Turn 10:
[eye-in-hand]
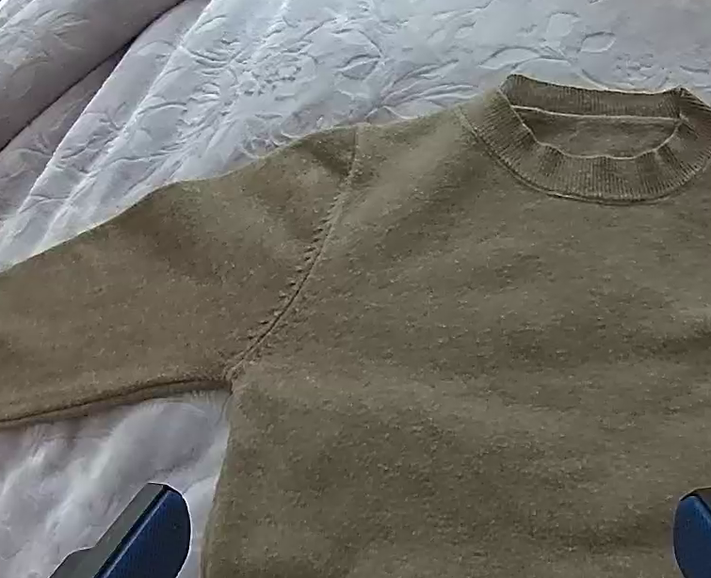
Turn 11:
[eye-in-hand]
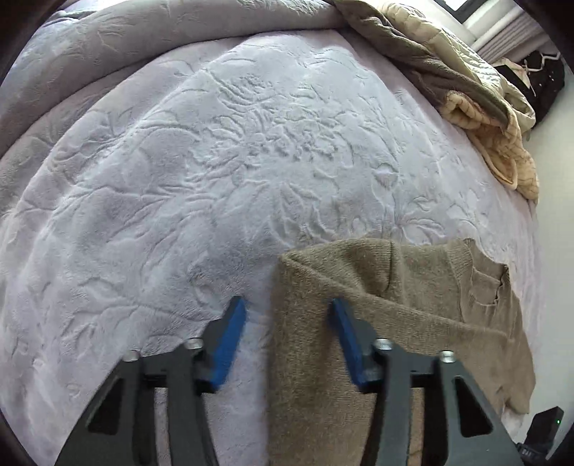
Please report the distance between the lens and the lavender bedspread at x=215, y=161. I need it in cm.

14.9 centimeters

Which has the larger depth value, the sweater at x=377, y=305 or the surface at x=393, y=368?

the sweater at x=377, y=305

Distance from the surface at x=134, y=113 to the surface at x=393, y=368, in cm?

24.5 centimeters

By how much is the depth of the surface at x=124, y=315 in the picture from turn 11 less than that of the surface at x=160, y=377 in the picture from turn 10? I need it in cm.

24.4 centimeters

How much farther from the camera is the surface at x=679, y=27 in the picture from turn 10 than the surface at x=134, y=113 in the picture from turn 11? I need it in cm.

24.3 centimeters

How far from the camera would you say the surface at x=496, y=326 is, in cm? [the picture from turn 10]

32.0 centimeters

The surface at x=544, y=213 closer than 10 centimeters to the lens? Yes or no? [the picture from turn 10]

no

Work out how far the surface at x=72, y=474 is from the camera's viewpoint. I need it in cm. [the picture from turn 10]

33.7 centimeters

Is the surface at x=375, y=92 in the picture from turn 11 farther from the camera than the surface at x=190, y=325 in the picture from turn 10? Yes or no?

no

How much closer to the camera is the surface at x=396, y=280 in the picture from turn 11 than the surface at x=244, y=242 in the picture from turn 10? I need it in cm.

22.4 centimeters

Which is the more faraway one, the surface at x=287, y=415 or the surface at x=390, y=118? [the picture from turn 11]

the surface at x=390, y=118

